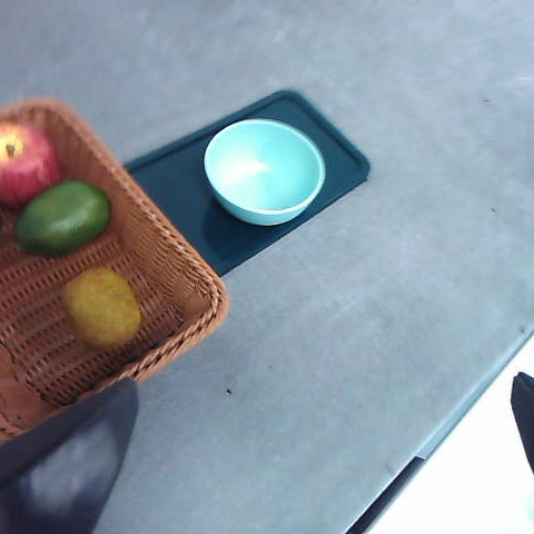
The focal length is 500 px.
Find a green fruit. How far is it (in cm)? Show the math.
Location: (69, 214)
Endpoints: (47, 189), (76, 248)
Span in pixels = sqrt((76 - 47)^2 + (248 - 189)^2) = 66 px
Physical span: about 5.6 cm
Depth = focal length * physical span / span in pixels = 500 * 5.6 / 66 = 42.4 cm
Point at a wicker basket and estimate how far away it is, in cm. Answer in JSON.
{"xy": [27, 369], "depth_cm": 41.9}
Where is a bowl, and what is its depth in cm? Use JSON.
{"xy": [265, 169], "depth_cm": 57.1}
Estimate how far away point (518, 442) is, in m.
0.488
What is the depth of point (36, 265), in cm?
46.7
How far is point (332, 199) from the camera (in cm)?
58.4
